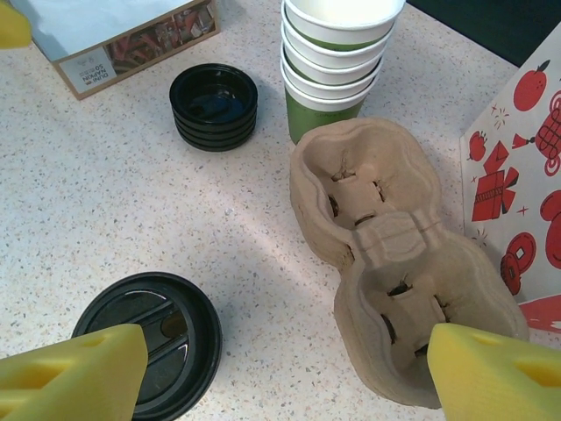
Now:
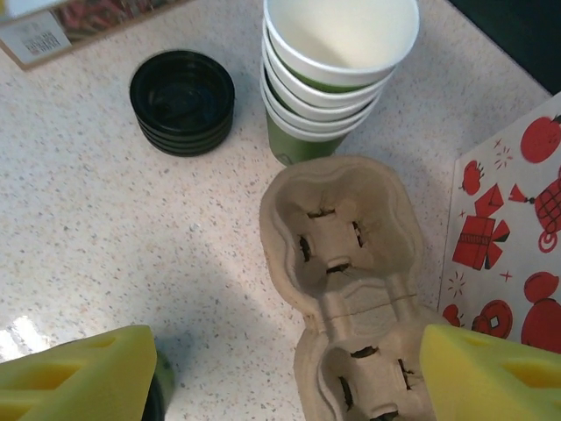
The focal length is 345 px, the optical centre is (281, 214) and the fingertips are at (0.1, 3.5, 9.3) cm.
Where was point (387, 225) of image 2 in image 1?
[404, 172]
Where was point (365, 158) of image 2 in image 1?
[377, 118]
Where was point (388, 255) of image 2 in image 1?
[409, 199]
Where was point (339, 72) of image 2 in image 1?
[348, 28]
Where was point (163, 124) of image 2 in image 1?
[199, 118]
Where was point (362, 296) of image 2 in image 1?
[391, 225]
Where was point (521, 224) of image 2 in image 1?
[527, 163]
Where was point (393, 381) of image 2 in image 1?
[431, 313]
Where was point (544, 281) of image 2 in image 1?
[557, 198]
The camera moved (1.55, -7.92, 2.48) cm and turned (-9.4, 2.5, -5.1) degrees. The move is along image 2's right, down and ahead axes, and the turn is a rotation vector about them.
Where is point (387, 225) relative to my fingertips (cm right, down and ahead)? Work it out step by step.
Same point in image 1: (404, 172)
Lens distortion: small
Corrected for the turn = (404, 172) rotated by (9.4, -2.5, 5.1) degrees = (397, 125)
Shift in y = 125 - 225 = -100 px
Pixels from centre = 125 - 214 = -89 px
Depth = (focal length * move down - pixels from centre * move ahead) / shift = (345 * (-7.92) - (-89) * 2.48) / (-100) = (-2732.4 - (-220.72)) / (-100) = -2511.68 / (-100) = 25.1 cm
Right of the camera = (x - centre x) * depth / focal length = (387 - 281) * 25.1 / 345 = 7.7 cm
Down from the camera = (y - centre y) * depth / focal length = (225 - 214) * 25.1 / 345 = 0.8 cm
From the fingertips = (right, down, depth) - fingertips = (7.7, 0.8, 25.1) - (0.1, 3.5, 9.3) = (7.6, -2.7, 15.8) cm
Between the fingers? no
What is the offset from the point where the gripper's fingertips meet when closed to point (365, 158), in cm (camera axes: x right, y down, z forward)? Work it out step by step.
Same point in image 1: (377, 118)
Lens distortion: small
Corrected for the turn = (377, 118) rotated by (9.4, -2.5, 5.1) degrees = (377, 64)
Shift in y = 64 - 158 = -94 px
Pixels from centre = 64 - 214 = -150 px
Depth = (focal length * move down - pixels from centre * move ahead) / shift = (345 * (-7.92) - (-150) * 2.48) / (-94) = (-2732.4 - (-372)) / (-94) = -2360.4 / (-94) = 25.1 cm
Right of the camera = (x - centre x) * depth / focal length = (365 - 281) * 25.1 / 345 = 6.1 cm
Down from the camera = (y - centre y) * depth / focal length = (158 - 214) * 25.1 / 345 = -4.1 cm
From the fingertips = (right, down, depth) - fingertips = (6.1, -4.1, 25.1) - (0.1, 3.5, 9.3) = (6.0, -7.6, 15.8) cm
Between the fingers? no
